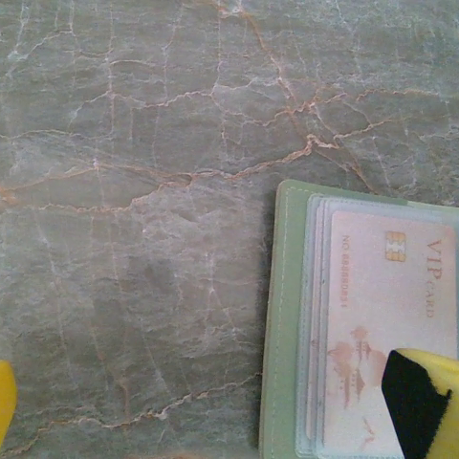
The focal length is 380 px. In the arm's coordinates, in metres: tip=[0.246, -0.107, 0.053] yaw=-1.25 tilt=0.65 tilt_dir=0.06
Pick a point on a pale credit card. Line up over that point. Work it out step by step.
Pale credit card: pixel (392, 298)
Going straight down, the gripper lands at: (175, 346)
Gap right in the picture ≈ 0.082 m
Gap up in the picture ≈ 0.017 m
Picture right, in the arm's axes = (cos(yaw), sin(yaw)) = (cos(-1.25), sin(-1.25)) = (0.315, -0.949)
Picture up, in the arm's axes = (-sin(yaw), cos(yaw)) = (0.949, 0.315)
Move = gap right * picture right + gap up * picture up = 0.082 * (0.315, -0.949) + 0.017 * (0.949, 0.315) = (0.042, -0.072) m
New position = tip + move = (0.246, -0.107) + (0.042, -0.072) = (0.288, -0.179) m
Distance to move = sqrt(0.042^2 + (-0.072)^2) = 0.083 m
Lined up before moving (within 0.02 m)? 0.083 >= 0.02, so no
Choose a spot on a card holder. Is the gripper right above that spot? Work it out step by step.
Card holder: pixel (300, 360)
Going straight down, the gripper lands at: (175, 346)
Gap right in the picture ≈ 0.045 m
Gap up in the picture ≈ -0.005 m
Picture right, in the arm's axes = (cos(yaw), sin(yaw)) = (cos(-1.25), sin(-1.25)) = (0.315, -0.949)
Picture up, in the arm's axes = (-sin(yaw), cos(yaw)) = (0.949, 0.315)
Move = gap right * picture right + gap up * picture up = 0.045 * (0.315, -0.949) + (-0.005) * (0.949, 0.315) = (0.009, -0.044) m
New position = tip + move = (0.246, -0.107) + (0.009, -0.044) = (0.255, -0.151) m
Distance to move = sqrt(0.009^2 + (-0.044)^2) = 0.045 m
Lined up (within 0.02 m)? 0.045 >= 0.02, so no
